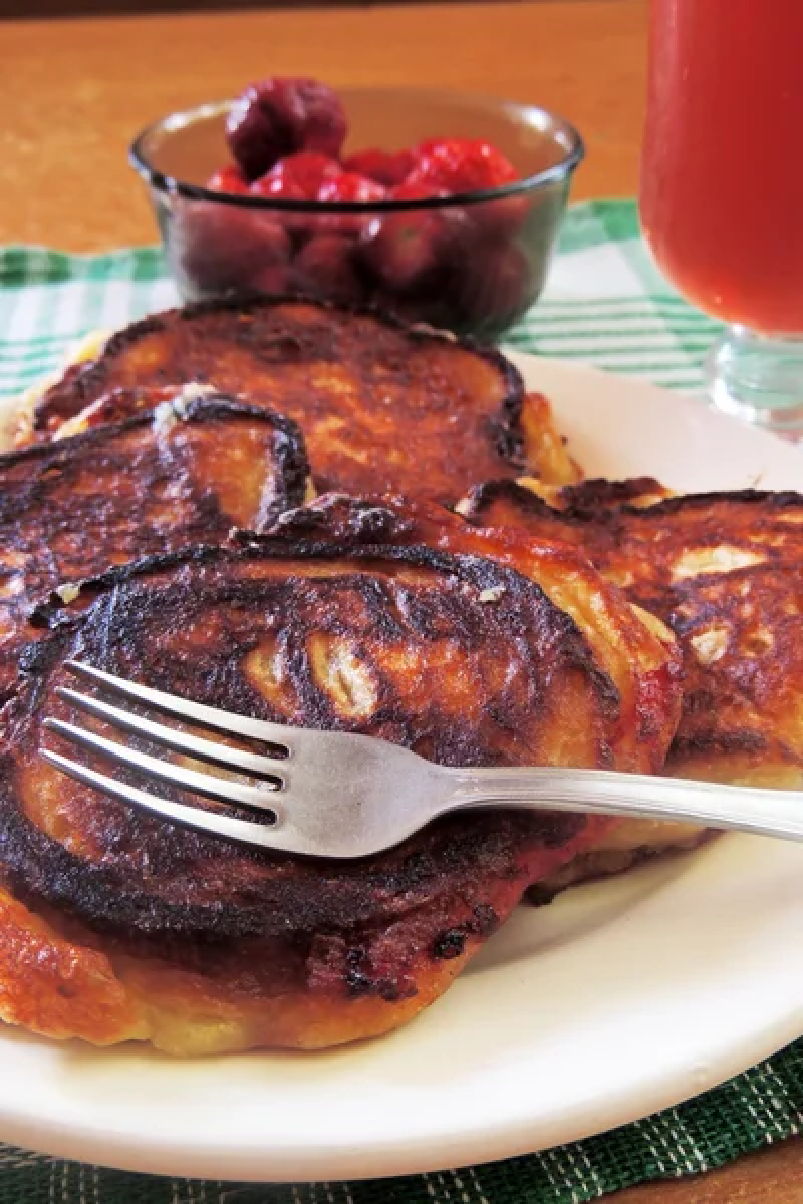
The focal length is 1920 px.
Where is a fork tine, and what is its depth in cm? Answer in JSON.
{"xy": [175, 809], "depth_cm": 28.5}
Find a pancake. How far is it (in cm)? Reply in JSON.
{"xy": [338, 394], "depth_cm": 38.8}
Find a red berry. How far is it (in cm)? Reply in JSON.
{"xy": [284, 123], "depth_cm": 45.9}
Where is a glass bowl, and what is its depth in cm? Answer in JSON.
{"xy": [372, 237], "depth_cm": 43.0}
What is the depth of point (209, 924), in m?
0.277
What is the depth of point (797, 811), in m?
0.284
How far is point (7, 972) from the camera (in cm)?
27.6
